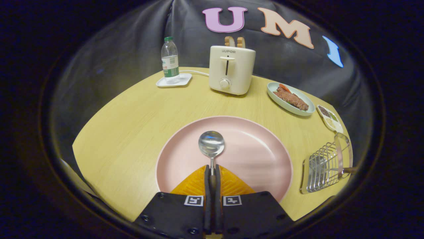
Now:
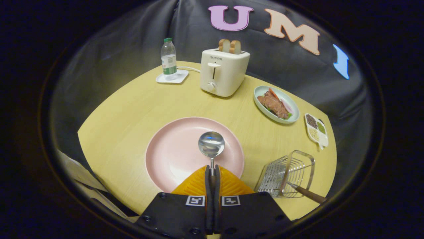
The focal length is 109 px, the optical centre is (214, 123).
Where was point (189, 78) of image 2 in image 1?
[194, 81]
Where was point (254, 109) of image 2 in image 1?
[272, 105]
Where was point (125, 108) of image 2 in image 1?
[123, 116]
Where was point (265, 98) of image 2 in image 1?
[280, 93]
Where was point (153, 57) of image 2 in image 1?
[150, 64]
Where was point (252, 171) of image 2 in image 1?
[294, 170]
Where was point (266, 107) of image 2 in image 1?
[286, 101]
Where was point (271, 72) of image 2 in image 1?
[273, 71]
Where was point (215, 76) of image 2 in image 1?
[228, 71]
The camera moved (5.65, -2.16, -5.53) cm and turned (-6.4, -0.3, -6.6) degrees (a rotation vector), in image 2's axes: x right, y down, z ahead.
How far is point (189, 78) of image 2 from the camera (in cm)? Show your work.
Match in image 1: (194, 81)
Lens distortion: too large to triangulate
Estimated depth ≈ 43.7 cm
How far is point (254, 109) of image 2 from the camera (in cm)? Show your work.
Match in image 1: (272, 105)
Lens distortion: too large to triangulate
Estimated depth ≈ 34.2 cm
